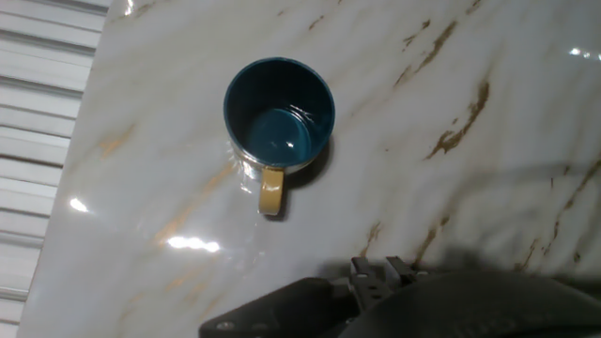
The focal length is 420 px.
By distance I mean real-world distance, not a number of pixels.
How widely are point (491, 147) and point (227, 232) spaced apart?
0.28m

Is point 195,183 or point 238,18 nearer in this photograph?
point 195,183

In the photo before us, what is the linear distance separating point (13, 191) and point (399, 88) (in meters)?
0.37

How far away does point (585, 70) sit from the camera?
47.3cm

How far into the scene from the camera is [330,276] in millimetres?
393

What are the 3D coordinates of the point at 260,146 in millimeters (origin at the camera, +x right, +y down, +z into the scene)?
(-44, -23, 405)

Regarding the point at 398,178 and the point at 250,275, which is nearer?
the point at 250,275

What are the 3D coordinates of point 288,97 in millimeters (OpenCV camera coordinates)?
(-17, -68, 393)

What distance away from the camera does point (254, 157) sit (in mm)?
303

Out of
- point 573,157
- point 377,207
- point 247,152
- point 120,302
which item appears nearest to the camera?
point 247,152

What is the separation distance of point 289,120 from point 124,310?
0.735ft

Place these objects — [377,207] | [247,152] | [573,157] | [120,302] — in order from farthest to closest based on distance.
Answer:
[573,157] → [377,207] → [120,302] → [247,152]

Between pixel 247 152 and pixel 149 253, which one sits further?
pixel 149 253

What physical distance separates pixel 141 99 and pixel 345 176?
207 mm

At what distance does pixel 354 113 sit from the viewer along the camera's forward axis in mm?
427

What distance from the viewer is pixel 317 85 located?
1.079 ft

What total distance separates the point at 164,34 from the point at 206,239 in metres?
0.20

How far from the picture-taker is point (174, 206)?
15.25 inches

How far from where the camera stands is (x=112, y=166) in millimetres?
387

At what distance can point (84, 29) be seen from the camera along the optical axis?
1.341 feet

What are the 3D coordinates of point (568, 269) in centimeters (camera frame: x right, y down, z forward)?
(26.3, 10.0, 42.7)

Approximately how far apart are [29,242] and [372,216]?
1.005 ft

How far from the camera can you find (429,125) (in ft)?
1.43
